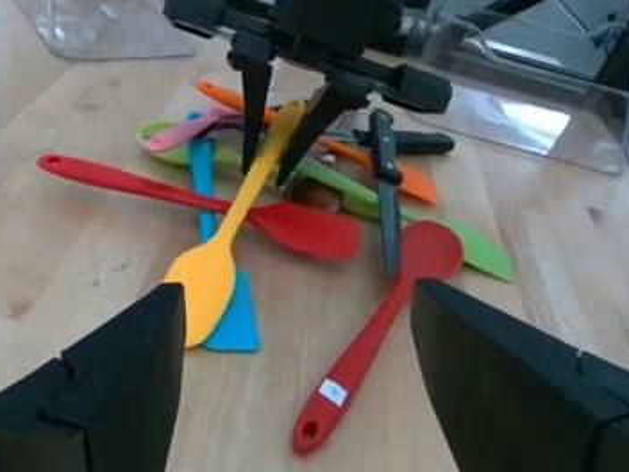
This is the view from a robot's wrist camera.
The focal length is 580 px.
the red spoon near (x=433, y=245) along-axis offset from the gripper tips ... 25 cm
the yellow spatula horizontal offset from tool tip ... left: 3 cm
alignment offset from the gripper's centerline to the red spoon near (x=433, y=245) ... right: 12 cm, then down: 10 cm
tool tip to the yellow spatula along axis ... 19 cm
